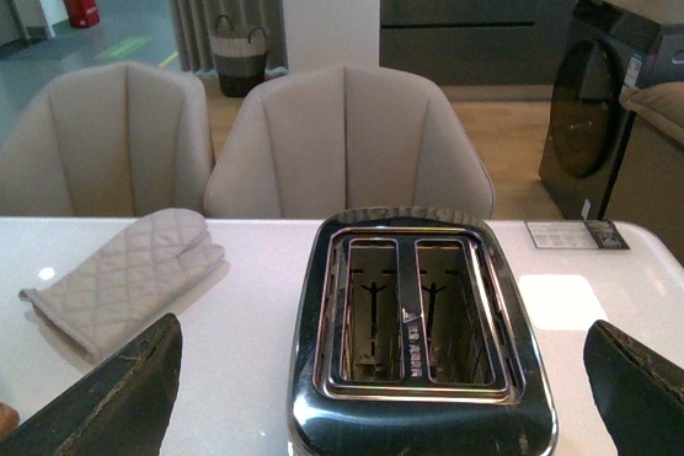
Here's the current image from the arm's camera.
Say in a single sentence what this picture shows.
It shows a shiny toaster and an oven mitt on a white table, with beige chairs behind it and gripper fingers at the lower edges.
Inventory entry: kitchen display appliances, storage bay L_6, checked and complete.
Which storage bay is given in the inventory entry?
Bay L_6
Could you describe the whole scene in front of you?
A shiny two-slot toaster stands on a white table between the dark tips of my gripper, with a quilted oven mitt lying to its left. Two padded beige chairs are drawn up on the far side of the table. Behind them are a woven basket and a dark front-loading machine with a round door.
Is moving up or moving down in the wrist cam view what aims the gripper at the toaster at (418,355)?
down
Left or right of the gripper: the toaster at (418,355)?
right
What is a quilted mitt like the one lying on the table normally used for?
It protects a hand from heat when holding hot dishes or pans.
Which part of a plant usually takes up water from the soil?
The roots
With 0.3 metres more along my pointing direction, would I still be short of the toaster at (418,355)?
no
